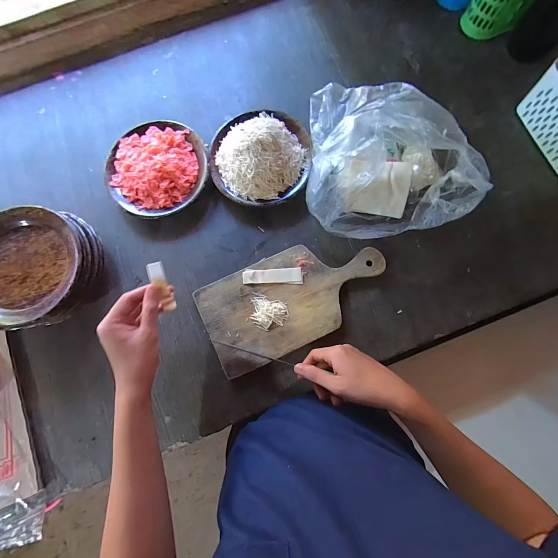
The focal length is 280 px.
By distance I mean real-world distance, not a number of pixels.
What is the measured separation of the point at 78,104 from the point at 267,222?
0.464 meters

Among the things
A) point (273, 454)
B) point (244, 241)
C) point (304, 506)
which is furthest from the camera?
point (244, 241)

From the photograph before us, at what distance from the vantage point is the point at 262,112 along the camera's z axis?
519 mm

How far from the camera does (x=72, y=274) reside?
0.429 meters

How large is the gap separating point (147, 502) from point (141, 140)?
1.821ft

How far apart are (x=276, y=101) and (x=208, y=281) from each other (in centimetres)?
38.5

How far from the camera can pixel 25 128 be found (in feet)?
1.824

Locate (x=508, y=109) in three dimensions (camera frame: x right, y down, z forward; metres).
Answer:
(0.439, -0.324, 0.535)

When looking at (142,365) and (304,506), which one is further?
(142,365)

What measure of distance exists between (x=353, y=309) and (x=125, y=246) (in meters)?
0.420

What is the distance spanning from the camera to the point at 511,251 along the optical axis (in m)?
0.499

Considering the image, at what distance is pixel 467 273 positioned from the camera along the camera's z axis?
0.482 metres

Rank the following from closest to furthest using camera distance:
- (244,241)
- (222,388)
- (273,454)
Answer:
(273,454)
(222,388)
(244,241)

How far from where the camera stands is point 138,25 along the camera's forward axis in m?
0.581

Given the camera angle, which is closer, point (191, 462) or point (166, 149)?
point (166, 149)

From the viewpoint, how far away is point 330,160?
44.3 cm

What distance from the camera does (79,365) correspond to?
476mm

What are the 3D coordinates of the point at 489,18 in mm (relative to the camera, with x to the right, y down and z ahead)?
(405, -500, 538)

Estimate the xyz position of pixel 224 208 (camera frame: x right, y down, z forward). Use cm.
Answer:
(-9.9, -12.8, 51.1)

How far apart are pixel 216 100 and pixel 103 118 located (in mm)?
230

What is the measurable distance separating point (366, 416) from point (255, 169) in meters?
0.421

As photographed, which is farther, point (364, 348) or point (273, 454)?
point (364, 348)

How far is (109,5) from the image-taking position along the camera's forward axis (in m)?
0.534
